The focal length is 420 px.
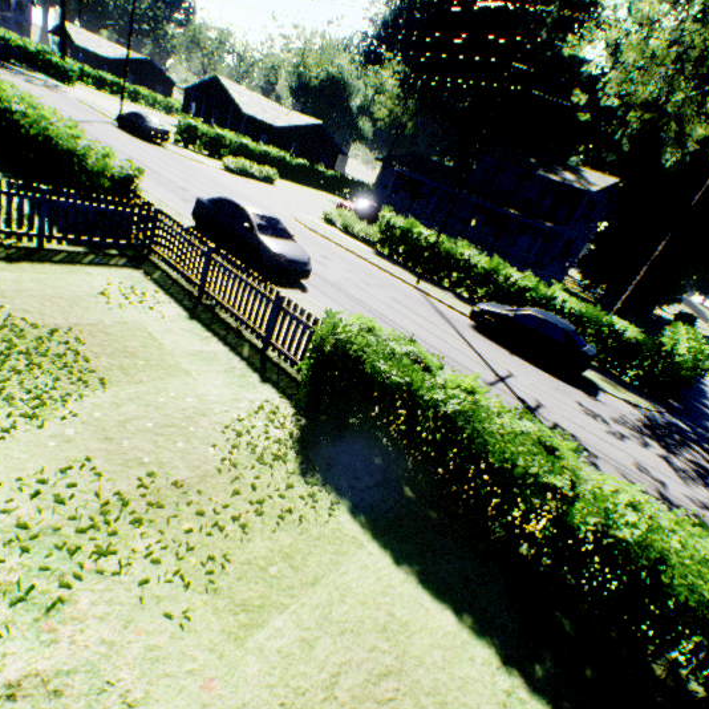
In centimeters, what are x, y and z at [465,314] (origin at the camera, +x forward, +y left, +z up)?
(1919, -490, 177)

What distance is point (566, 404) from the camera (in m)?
13.4

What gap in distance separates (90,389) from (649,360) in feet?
67.4

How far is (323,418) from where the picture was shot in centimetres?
747

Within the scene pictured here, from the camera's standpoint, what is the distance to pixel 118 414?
18.5ft

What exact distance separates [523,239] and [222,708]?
41.5 meters

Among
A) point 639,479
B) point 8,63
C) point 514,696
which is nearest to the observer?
point 514,696

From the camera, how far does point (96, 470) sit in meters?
4.72

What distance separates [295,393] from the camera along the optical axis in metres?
7.78

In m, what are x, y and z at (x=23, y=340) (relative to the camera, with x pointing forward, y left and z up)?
(6.13, 4.91, 0.20)

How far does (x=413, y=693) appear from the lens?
3.89m

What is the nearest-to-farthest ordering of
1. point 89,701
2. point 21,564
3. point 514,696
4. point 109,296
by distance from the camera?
1. point 89,701
2. point 21,564
3. point 514,696
4. point 109,296

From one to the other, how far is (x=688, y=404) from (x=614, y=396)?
7.17 metres

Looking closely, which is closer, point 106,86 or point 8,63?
point 8,63

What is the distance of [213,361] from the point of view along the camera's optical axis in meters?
7.76

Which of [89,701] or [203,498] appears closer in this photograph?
[89,701]

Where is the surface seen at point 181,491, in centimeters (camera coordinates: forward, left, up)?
(491, 206, -163)

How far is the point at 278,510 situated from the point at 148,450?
182 centimetres

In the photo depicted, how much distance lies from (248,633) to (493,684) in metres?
2.57

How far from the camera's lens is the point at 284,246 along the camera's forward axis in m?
13.4

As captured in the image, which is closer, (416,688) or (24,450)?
(416,688)

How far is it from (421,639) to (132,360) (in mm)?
5787

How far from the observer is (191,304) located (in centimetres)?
960
